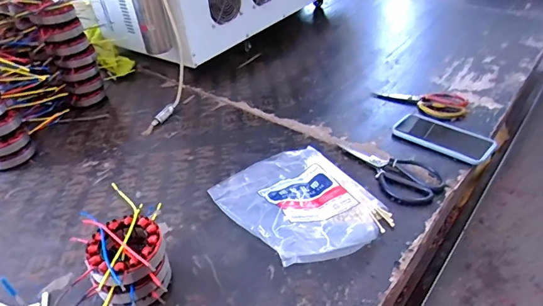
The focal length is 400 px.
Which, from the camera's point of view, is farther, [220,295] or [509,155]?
[509,155]

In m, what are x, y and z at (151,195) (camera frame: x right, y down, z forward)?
(-0.201, 0.071, 0.666)

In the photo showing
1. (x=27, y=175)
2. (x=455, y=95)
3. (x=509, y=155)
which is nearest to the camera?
(x=27, y=175)

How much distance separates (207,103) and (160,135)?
0.465 feet

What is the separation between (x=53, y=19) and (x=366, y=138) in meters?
0.666

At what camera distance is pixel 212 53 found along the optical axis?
1003 millimetres

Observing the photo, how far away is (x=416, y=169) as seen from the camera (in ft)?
2.175

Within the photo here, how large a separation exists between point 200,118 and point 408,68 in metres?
0.528

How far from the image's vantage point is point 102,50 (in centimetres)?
102.7

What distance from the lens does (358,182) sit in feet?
2.064

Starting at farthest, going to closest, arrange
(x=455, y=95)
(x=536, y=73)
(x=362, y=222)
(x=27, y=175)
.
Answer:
(x=536, y=73)
(x=455, y=95)
(x=27, y=175)
(x=362, y=222)

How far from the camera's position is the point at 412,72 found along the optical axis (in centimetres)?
97.0

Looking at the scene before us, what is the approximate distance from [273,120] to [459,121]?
0.365 m

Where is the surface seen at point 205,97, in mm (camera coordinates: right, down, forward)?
(-153, -129, 920)

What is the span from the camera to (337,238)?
52.2cm

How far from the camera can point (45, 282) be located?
544 millimetres

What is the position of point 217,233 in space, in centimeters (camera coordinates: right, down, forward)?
(-8.0, 11.9, 58.7)

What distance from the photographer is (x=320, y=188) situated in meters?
0.624

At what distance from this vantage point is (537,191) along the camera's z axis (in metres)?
1.480

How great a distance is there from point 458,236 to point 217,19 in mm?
867

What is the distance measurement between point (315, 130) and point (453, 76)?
0.405m

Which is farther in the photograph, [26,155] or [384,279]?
[26,155]

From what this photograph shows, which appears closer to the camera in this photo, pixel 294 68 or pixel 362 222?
pixel 362 222
